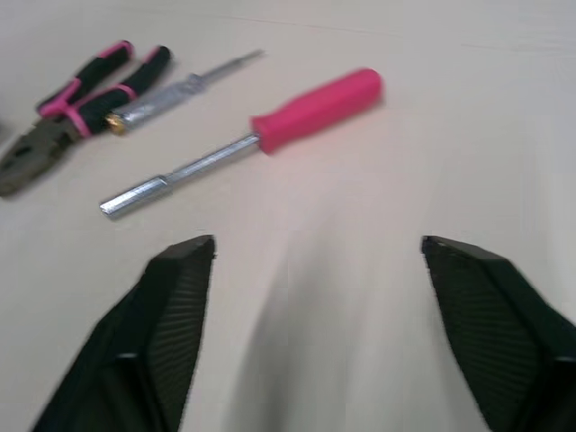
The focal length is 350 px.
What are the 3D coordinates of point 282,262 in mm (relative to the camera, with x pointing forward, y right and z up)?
(147, -2, -18)

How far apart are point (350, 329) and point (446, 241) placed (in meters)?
0.05

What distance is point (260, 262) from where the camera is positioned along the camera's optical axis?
14.8 centimetres

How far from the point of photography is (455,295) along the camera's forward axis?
0.08 meters

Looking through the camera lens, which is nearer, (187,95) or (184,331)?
(184,331)

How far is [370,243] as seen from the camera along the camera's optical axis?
150mm

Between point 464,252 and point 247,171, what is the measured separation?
4.89 inches

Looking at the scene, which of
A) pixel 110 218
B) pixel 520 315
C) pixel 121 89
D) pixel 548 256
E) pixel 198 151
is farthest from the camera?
pixel 121 89

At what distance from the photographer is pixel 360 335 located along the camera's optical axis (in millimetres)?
124

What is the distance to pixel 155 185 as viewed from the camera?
178mm

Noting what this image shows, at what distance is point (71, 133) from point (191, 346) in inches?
7.54

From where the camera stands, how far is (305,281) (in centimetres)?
14.0

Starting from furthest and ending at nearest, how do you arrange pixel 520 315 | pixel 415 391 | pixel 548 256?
pixel 548 256, pixel 415 391, pixel 520 315

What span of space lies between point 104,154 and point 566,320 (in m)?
0.22

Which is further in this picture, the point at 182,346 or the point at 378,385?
the point at 378,385

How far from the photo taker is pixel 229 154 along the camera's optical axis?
191mm

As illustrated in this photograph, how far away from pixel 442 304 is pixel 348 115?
0.14m

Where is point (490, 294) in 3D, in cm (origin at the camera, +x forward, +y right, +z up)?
(6.9, 4.1, -1.5)

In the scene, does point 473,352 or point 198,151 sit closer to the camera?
point 473,352

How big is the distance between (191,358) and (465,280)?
65 mm

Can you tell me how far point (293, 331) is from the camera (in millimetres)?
127

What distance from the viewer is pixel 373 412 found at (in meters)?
0.11

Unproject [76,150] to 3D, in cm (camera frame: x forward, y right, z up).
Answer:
(21.0, -12.7, 4.1)
